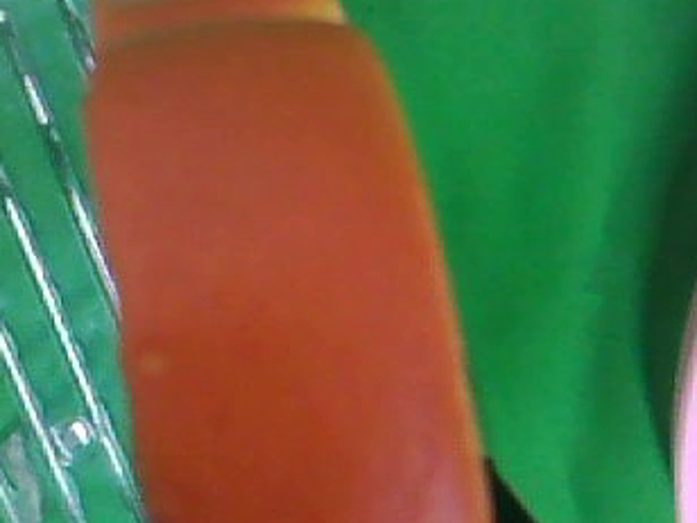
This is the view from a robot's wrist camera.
<question>Check which of the spot at pixel x=132, y=521 and the orange-brown crust at pixel x=302, y=431 is farther from the camera.</question>
<answer>Of the spot at pixel x=132, y=521 and the orange-brown crust at pixel x=302, y=431, the one farther from the camera is the spot at pixel x=132, y=521.</answer>
<question>which one closer to camera, the spot at pixel x=299, y=365 or the spot at pixel x=508, y=14?</question>
<answer>Looking at the spot at pixel x=299, y=365 and the spot at pixel x=508, y=14, what sits nearer the lens is the spot at pixel x=299, y=365.</answer>
<question>How far back from the lens is the spot at pixel x=327, y=114? I need it in cm.</question>
<answer>The camera sees the spot at pixel x=327, y=114 at a depth of 6.8 centimetres.</answer>
